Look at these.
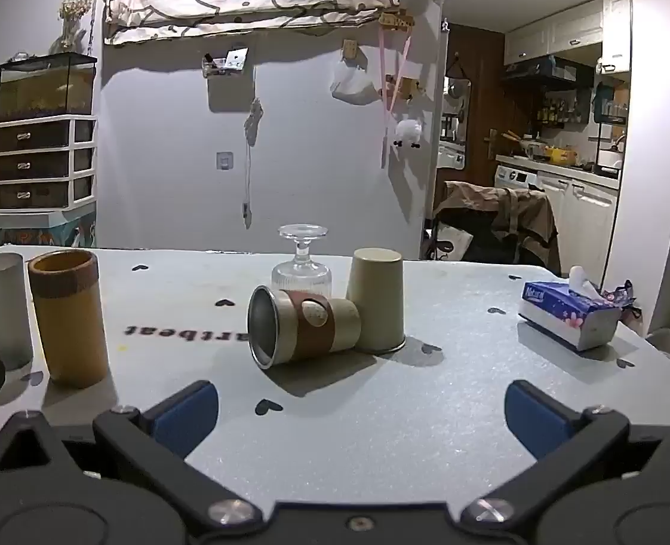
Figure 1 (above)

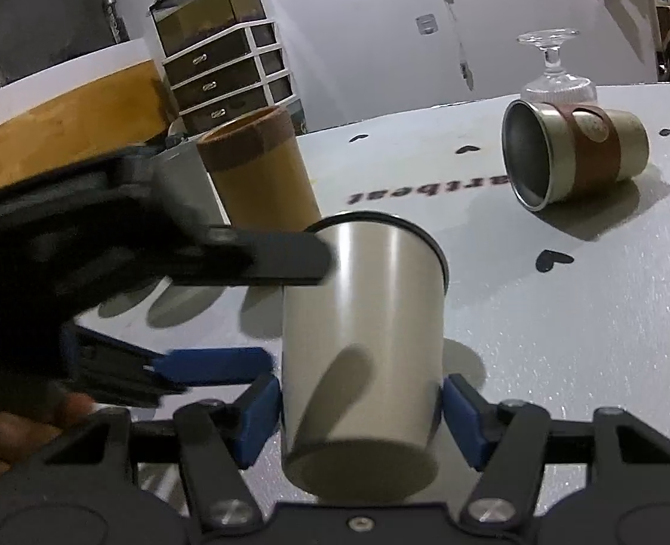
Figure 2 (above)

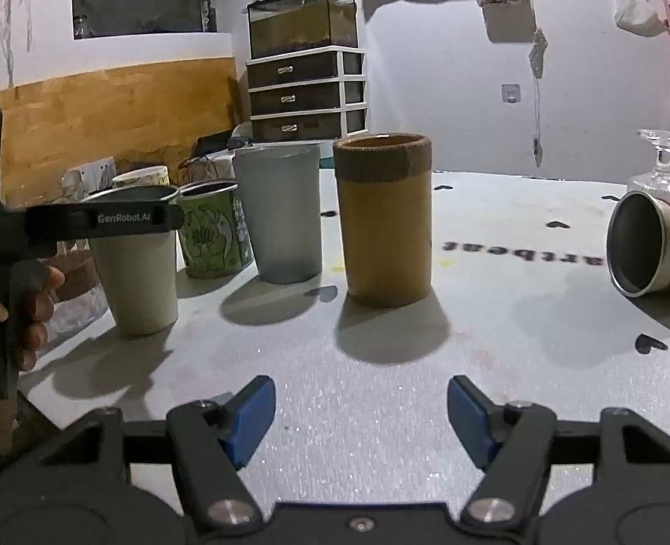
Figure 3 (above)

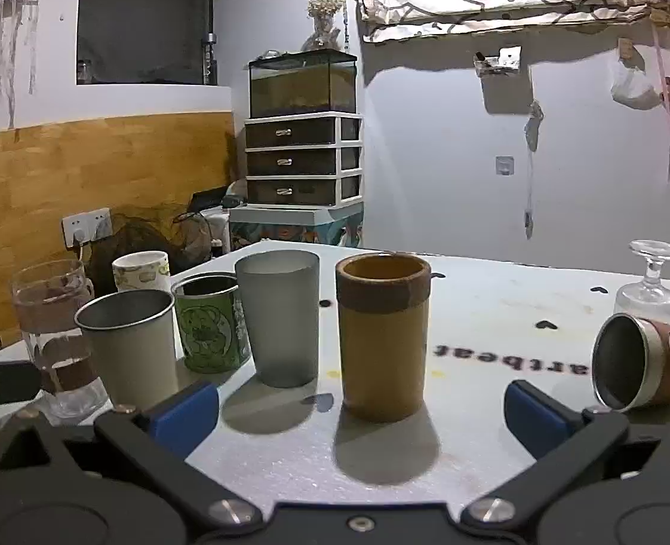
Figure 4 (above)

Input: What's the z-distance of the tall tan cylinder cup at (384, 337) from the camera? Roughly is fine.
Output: The camera is 31 cm from the tall tan cylinder cup at (384, 337).
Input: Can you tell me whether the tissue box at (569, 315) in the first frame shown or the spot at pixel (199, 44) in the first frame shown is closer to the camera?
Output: The tissue box at (569, 315) in the first frame shown is in front.
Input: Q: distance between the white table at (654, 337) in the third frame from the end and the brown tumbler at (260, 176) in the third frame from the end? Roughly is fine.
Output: 26 cm or so.
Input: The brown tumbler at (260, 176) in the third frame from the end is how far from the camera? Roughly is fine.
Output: 30 cm.
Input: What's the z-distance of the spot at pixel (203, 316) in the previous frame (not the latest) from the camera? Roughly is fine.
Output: I'd estimate 35 cm.
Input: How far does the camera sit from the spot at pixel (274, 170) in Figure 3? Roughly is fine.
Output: Close to 34 cm.
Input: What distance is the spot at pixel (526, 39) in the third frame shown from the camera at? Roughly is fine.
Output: 104 cm or so.
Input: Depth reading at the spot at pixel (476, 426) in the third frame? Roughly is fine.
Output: 10 cm or so.
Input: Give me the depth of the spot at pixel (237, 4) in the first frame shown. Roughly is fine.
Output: Depth: 114 cm.
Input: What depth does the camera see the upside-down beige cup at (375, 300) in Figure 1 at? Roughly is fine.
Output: Somewhere near 47 cm.
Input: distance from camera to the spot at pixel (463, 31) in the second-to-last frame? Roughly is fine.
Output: About 113 cm from the camera.
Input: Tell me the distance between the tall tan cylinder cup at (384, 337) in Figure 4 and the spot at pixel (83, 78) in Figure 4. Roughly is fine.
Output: I'd say 129 cm.
